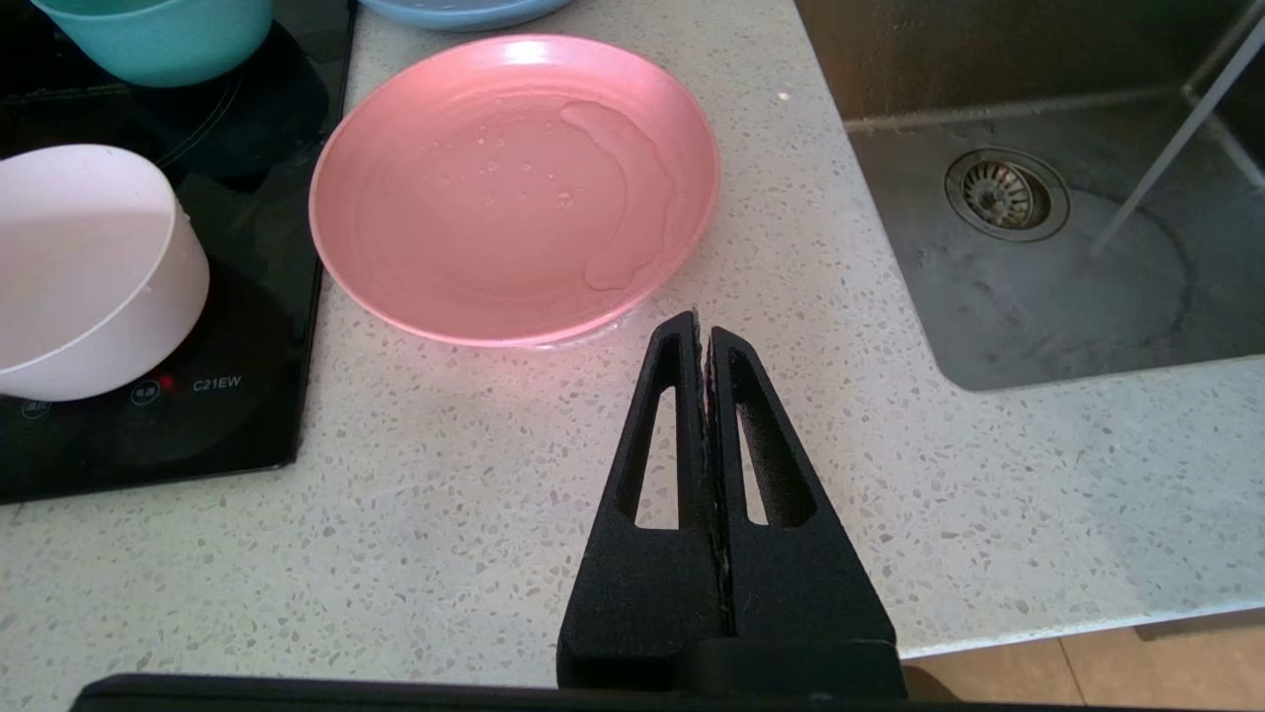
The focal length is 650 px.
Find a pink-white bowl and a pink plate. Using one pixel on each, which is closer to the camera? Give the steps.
Pink-white bowl: at (84, 267), depth: about 30.1 cm
Pink plate: at (514, 188), depth: about 34.7 cm
Compare the depths: 30.1 < 34.7
Answer: pink-white bowl
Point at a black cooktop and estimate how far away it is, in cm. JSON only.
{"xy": [149, 436], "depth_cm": 29.4}
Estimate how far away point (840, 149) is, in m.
0.356
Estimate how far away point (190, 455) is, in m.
0.289
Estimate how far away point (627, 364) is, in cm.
30.8
